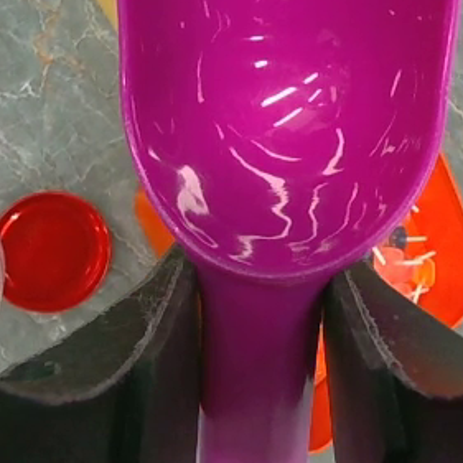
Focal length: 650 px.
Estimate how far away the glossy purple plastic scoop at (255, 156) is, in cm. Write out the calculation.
Real span ≈ 5.5 cm
Edges: (134, 156), (434, 156)
Span in pixels = 434 − 134 = 300 px
Distance from the camera = focal length × real span ÷ span in pixels = 650 × 5.5 ÷ 300 = 11.9 cm
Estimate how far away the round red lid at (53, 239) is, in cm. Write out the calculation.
Real span ≈ 6.5 cm
Edges: (49, 191), (61, 311)
Span in pixels = √((61 − 49)² + (311 − 191)²) = 121 px
Distance from the camera = focal length × real span ÷ span in pixels = 650 × 6.5 ÷ 121 = 34.9 cm
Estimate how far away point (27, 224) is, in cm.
34.3
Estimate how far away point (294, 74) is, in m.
0.12
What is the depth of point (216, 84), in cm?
12.0
